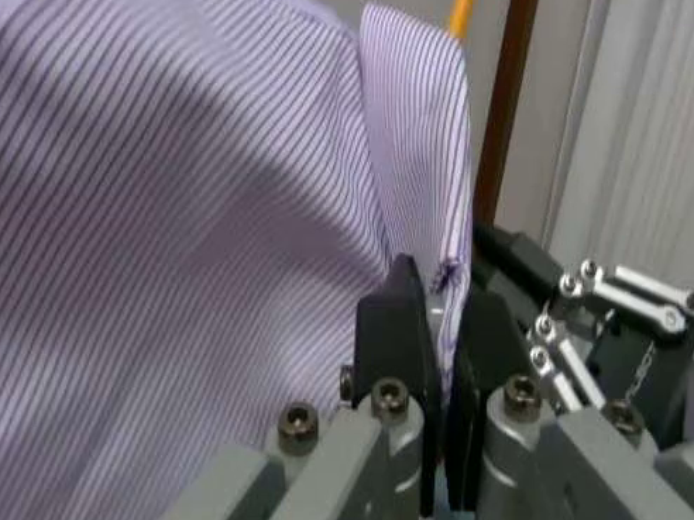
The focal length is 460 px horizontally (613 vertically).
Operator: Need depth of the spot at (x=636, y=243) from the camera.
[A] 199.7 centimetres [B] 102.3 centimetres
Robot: B
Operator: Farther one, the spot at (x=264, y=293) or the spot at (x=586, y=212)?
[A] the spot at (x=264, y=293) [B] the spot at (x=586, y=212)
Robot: B
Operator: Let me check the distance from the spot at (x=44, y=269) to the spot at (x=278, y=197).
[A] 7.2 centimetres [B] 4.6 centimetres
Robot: A
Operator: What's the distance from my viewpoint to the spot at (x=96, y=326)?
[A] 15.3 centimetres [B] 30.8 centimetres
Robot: A
